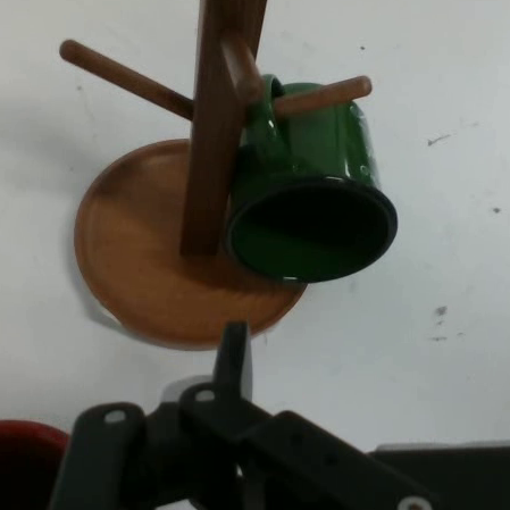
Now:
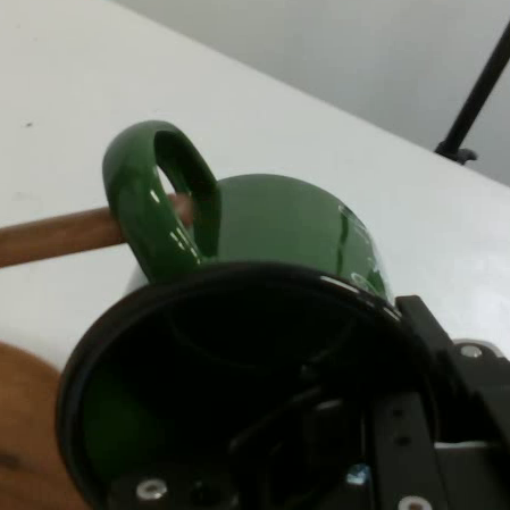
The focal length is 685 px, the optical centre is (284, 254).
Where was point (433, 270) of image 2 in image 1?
[507, 60]
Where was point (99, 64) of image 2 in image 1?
out of view
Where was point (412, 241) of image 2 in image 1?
[492, 35]
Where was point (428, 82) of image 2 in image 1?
out of view
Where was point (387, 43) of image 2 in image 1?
out of view
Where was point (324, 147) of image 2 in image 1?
out of view
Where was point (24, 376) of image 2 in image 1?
hidden
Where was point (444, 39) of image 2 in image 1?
out of view
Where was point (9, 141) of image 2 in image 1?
out of view
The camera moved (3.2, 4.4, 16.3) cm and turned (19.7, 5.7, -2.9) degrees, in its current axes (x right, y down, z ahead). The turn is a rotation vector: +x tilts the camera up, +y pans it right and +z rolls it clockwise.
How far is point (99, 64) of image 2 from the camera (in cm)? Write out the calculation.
Same point in image 1: out of view, so can't triangulate
Depth: about 51.3 cm
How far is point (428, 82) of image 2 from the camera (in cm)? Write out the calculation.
Same point in image 1: out of view, so can't triangulate
Depth: about 94.4 cm
